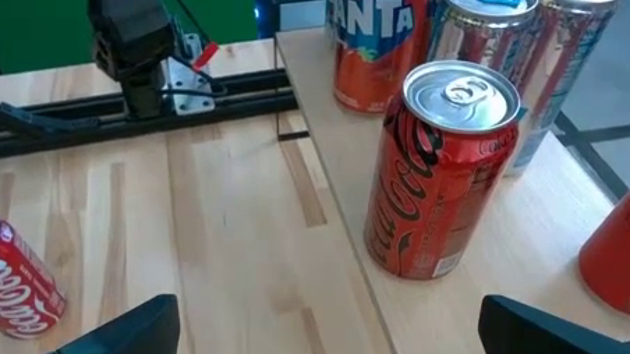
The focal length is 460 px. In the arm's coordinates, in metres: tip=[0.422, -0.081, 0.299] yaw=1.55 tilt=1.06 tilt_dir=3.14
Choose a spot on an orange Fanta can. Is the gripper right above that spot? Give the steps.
Orange Fanta can: at (382, 22)
Going straight down, the gripper lands: below the image
Offset right in the image ≈ 0.049 m
Offset up in the image ≈ 0.281 m
Image right, in the arm's axes = (cos(yaw), sin(yaw)) = (cos(1.55), sin(1.55)) = (0.021, 1.000)
Image up, in the arm's axes = (-sin(yaw), cos(yaw)) = (-1.000, 0.021)
Move = offset right · image right + offset up · image up = 0.049 · (0.021, 1.000) + 0.281 · (-1.000, 0.021) = (-0.280, 0.055) m
Goal = tip + move = (0.422, -0.081) + (-0.280, 0.055) = (0.142, -0.026) m
Length of the move = √((-0.280)² + 0.055²) = 0.285 m
Lined up (within 0.02 m)? 0.285 ≥ 0.02, so no
